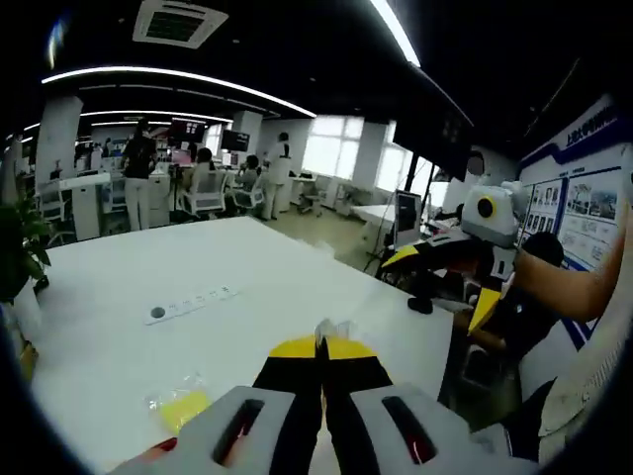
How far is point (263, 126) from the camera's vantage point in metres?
6.398

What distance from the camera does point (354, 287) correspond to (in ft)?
2.336

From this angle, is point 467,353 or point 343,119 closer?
point 467,353

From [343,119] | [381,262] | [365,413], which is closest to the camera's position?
[365,413]

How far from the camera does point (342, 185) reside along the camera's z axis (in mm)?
5091

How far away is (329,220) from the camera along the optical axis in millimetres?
4734

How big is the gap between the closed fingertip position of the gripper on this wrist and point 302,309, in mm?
453

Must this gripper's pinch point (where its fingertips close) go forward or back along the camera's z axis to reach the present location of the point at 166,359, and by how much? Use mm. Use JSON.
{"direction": "forward", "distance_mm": 151}

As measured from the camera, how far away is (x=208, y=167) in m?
2.294

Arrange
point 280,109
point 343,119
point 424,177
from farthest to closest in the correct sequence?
point 280,109 → point 343,119 → point 424,177

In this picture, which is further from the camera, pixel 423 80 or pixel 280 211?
pixel 280 211

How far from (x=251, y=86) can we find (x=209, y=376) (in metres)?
4.734

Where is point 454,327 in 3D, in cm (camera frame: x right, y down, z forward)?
(60.8, 40.4, 74.5)

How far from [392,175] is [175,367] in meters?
5.085

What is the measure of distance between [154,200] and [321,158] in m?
4.384

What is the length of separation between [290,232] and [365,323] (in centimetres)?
306.4

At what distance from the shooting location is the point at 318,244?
3.249m

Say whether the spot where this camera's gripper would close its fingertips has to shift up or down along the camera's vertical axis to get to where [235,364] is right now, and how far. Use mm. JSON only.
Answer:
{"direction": "down", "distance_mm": 199}

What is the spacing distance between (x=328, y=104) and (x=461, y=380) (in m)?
5.624

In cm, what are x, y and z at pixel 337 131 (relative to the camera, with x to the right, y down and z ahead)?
(46.8, -289.6, 516.2)

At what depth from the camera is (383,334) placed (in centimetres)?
50.1

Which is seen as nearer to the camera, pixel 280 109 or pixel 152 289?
pixel 152 289

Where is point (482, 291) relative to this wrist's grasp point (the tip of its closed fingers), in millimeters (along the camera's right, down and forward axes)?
(145, -3, 16)

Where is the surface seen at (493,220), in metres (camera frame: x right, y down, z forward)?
(0.194, -0.020, 0.176)

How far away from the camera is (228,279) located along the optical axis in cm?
59.9

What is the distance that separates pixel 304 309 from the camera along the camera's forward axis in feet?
1.811

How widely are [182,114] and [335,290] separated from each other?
7.176 metres
